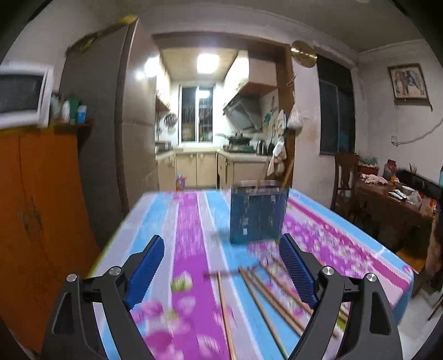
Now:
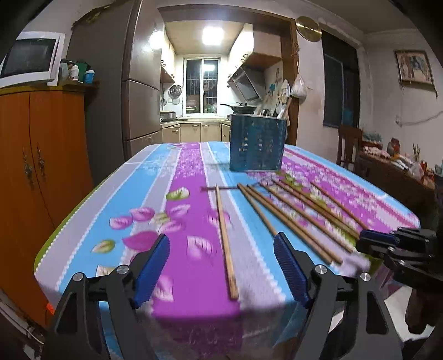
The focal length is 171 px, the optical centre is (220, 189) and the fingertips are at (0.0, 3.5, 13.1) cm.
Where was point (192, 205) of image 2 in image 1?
[197, 298]
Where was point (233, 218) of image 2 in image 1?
[236, 314]
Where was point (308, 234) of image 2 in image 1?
[301, 326]
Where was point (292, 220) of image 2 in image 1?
[289, 312]
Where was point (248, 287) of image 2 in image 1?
out of view
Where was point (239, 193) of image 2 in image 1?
[240, 280]
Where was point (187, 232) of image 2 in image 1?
[196, 331]
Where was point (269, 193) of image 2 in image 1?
[269, 277]
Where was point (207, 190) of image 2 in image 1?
[209, 278]
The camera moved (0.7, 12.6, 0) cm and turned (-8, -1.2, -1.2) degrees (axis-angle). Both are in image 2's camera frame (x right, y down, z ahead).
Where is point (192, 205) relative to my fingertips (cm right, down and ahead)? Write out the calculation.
Same point in image 1: (197, 298)
Lens distortion: too large to triangulate
Depth by eye: about 27.0 cm
Right of the camera: about -4.5 cm
Down from the camera: about 2.7 cm
From the fingertips = (right, down, depth) - fingertips = (-4.5, 2.7, 27.0) - (0.0, 3.5, 13.1) = (-4.5, -0.8, 13.9) cm
If I closed now, would that point be between the fingertips? no
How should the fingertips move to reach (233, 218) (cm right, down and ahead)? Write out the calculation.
Same point in image 1: (236, 314)
Lens distortion: too large to triangulate
Depth by eye: about 24.2 cm
Right of the camera = (x - centre x) * depth / focal length = (233 - 220) * 24.2 / 171 = 1.8 cm
Down from the camera = (y - centre y) * depth / focal length = (218 - 189) * 24.2 / 171 = 4.1 cm
From the fingertips = (right, down, depth) - fingertips = (1.8, 4.1, 24.2) - (0.0, 3.5, 13.1) = (1.8, 0.6, 11.1) cm
If I closed now, would that point be between the fingertips? no
